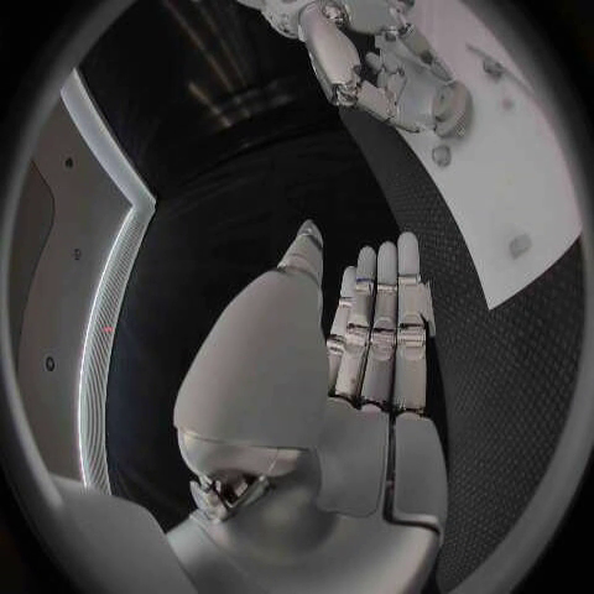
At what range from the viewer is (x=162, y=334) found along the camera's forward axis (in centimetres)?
79.9

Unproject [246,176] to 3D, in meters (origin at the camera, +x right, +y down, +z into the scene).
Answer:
(-0.378, -0.697, 1.067)

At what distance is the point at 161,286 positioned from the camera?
93.3 centimetres

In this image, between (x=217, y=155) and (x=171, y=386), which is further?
(x=217, y=155)

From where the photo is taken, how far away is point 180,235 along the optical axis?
1.049 metres

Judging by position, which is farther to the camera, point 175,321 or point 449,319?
point 175,321

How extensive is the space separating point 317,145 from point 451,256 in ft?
3.884

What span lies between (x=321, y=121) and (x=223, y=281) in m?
1.198

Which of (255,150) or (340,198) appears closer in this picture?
(340,198)

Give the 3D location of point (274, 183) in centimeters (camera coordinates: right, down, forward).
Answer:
(-15.8, -56.5, 95.7)

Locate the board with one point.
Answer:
(526, 161)

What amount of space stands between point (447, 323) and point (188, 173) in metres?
1.942

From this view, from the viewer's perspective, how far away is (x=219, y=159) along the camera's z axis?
1225 millimetres

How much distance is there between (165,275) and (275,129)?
121.0cm

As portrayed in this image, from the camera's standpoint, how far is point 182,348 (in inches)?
29.02

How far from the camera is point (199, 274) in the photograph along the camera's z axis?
86.2cm

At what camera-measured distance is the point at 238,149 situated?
1.187 m

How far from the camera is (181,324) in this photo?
30.92 inches
